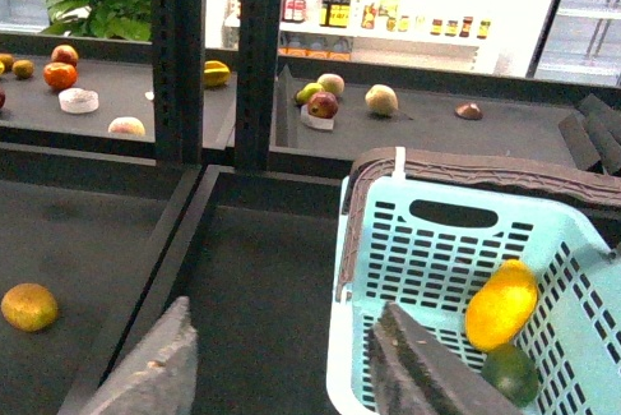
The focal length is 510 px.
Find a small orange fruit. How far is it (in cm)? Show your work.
Pixel: (31, 307)
Opposite edges: (11, 289), (48, 326)
Span in the image = √((48 − 11)² + (326 − 289)²) = 52 px
Actual span ≈ 7.3 cm
Depth = focal length × actual span / span in the image = 510 × 7.3 / 52 = 71.6 cm
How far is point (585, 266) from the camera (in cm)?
54.8
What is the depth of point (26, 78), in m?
1.595
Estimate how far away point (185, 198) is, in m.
0.856
